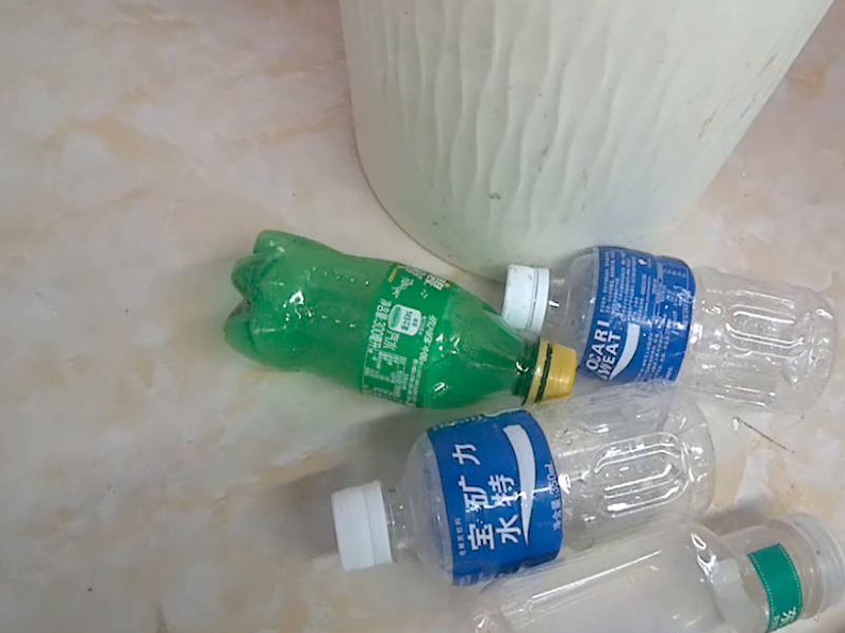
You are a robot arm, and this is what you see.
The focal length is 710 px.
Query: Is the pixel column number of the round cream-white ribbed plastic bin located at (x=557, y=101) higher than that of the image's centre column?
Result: yes
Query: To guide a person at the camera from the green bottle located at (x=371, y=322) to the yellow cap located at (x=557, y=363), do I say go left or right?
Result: right
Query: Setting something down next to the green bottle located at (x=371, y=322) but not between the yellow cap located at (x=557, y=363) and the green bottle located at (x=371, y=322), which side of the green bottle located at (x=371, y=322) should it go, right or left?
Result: left
